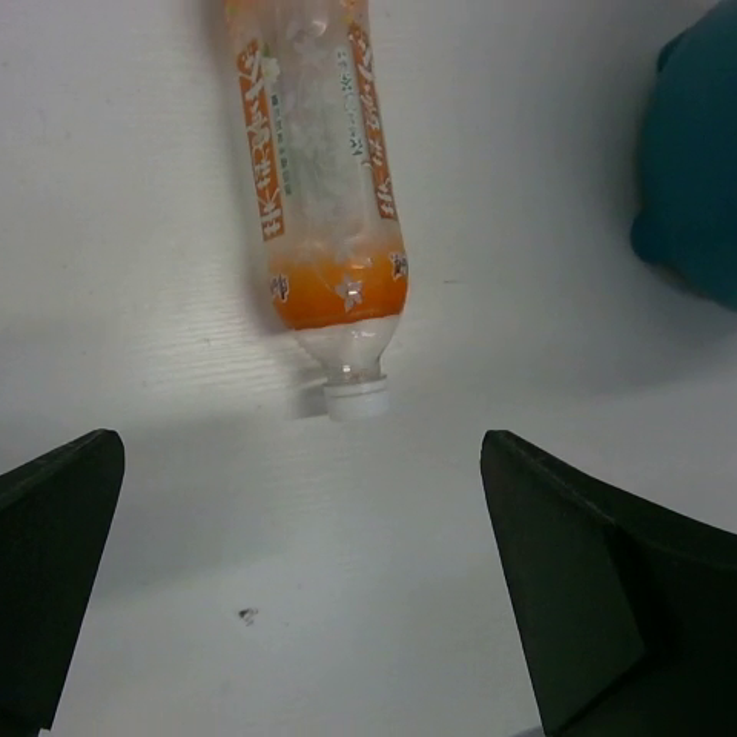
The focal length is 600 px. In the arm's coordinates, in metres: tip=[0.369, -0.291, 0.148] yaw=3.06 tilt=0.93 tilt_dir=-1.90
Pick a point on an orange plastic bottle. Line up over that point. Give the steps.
Orange plastic bottle: pixel (320, 185)
Where the gripper would land: (218, 412)
Offset right in the image ≈ 0.033 m
Offset up in the image ≈ 0.096 m
Image right, in the arm's axes = (cos(yaw), sin(yaw)) = (cos(3.06), sin(3.06)) = (-0.997, 0.082)
Image up, in the arm's axes = (-sin(yaw), cos(yaw)) = (-0.082, -0.997)
Move = offset right * image right + offset up * image up = 0.033 * (-0.997, 0.082) + 0.096 * (-0.082, -0.997) = (-0.041, -0.093) m
New position = tip + move = (0.369, -0.291) + (-0.041, -0.093) = (0.328, -0.384) m
Length of the move = sqrt((-0.041)^2 + (-0.093)^2) = 0.102 m
Already lined up (within 0.02 m)? 0.102 >= 0.02, so no
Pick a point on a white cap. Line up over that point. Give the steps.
White cap: pixel (355, 399)
Where the gripper would land: (218, 412)
Offset right in the image ≈ 0.056 m
Offset up in the image ≈ 0.007 m
Image right, in the arm's axes = (cos(yaw), sin(yaw)) = (cos(3.06), sin(3.06)) = (-0.997, 0.082)
Image up, in the arm's axes = (-sin(yaw), cos(yaw)) = (-0.082, -0.997)
Move = offset right * image right + offset up * image up = 0.056 * (-0.997, 0.082) + 0.007 * (-0.082, -0.997) = (-0.056, -0.002) m
New position = tip + move = (0.369, -0.291) + (-0.056, -0.002) = (0.313, -0.293) m
Length of the move = sqrt((-0.056)^2 + (-0.002)^2) = 0.056 m
Already lined up (within 0.02 m)? 0.056 >= 0.02, so no
